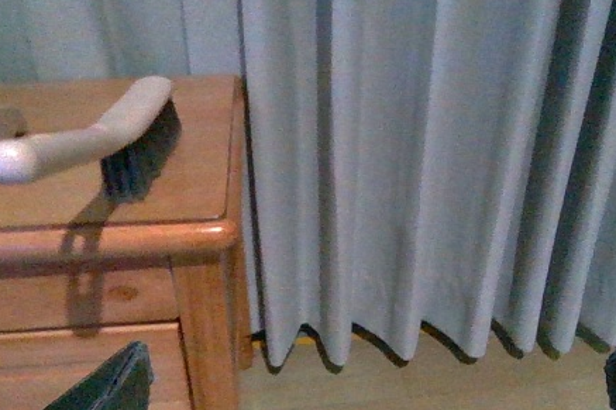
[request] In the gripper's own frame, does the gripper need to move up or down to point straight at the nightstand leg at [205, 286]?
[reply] It's down in the gripper's frame.
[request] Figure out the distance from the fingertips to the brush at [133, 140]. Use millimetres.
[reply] That's about 361 millimetres.
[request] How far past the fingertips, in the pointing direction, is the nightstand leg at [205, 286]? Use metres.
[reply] 0.284 metres or so.
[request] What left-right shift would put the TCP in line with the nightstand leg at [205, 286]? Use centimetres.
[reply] Looks like 10.5 centimetres to the left.
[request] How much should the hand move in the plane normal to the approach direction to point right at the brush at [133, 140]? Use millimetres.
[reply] You'd move 153 millimetres to the left and 75 millimetres down.
